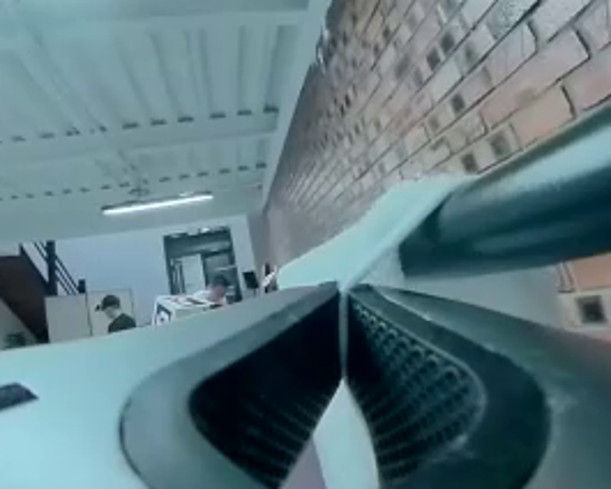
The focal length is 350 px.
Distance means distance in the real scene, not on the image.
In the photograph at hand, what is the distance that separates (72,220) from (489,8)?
4875mm

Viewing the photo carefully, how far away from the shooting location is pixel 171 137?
276.2 centimetres

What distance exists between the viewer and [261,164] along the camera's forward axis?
4.149 metres

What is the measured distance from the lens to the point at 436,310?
9.8 centimetres

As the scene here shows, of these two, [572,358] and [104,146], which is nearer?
[572,358]

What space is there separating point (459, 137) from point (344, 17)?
681 mm

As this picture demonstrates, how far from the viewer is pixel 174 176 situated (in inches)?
155.48

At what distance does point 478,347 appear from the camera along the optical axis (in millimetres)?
79

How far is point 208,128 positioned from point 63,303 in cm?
513.5

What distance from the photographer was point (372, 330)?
10.6cm

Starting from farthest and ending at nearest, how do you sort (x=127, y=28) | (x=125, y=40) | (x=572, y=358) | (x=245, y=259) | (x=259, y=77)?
1. (x=245, y=259)
2. (x=259, y=77)
3. (x=125, y=40)
4. (x=127, y=28)
5. (x=572, y=358)

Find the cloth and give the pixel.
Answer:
(370, 224)

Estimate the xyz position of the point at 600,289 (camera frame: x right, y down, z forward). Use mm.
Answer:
(419, 98, 430)

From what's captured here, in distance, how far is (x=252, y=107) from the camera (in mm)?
2727

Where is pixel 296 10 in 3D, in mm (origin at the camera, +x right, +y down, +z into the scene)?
(-68, -1104, 1415)

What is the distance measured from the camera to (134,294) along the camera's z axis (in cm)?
652.2

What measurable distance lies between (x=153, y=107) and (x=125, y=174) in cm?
146.2
